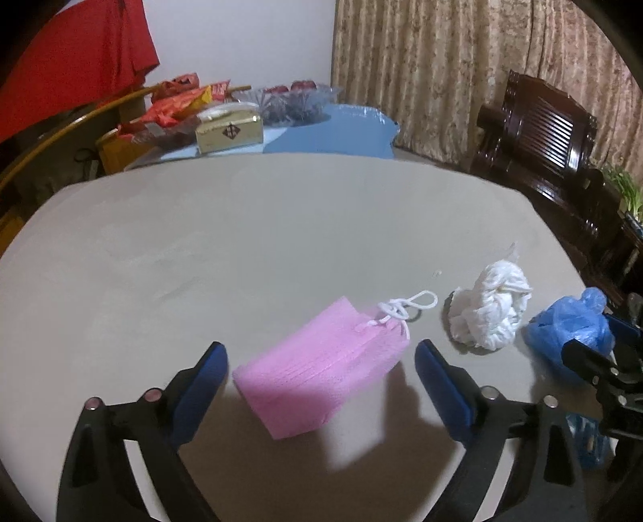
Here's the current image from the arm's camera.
The surface at (244, 183) vs the surface at (467, 363): is the first one nearer the camera? Format: JSON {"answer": false}
The surface at (466, 300) and the surface at (203, 78): which is further from the camera? Format: JSON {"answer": "surface at (203, 78)"}
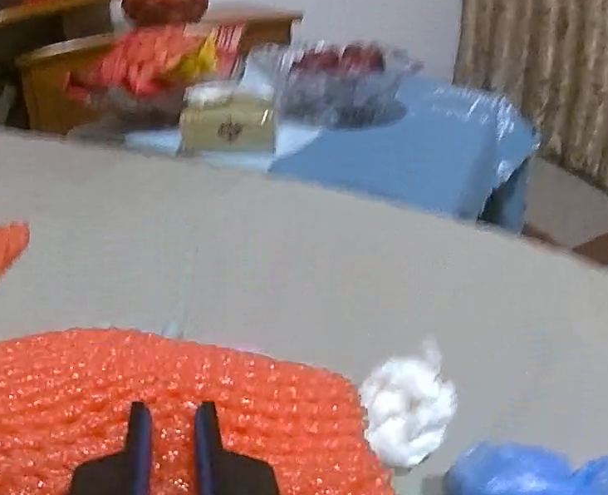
The surface at (332, 1) vs the surface at (316, 307): is the first one nearer the camera? Format: JSON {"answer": false}
The surface at (48, 293) and the surface at (188, 195): which is further from the camera? Format: JSON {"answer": "surface at (188, 195)"}
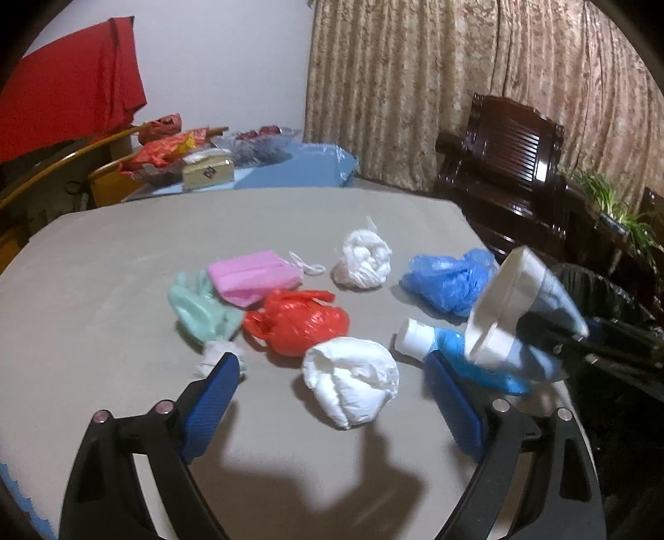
The surface at (156, 267) vs the surface at (508, 225): is the first one nearer the camera? Format: JSON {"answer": true}
The surface at (438, 281) and the surface at (382, 178): which is further from the camera? Format: JSON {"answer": "surface at (382, 178)"}
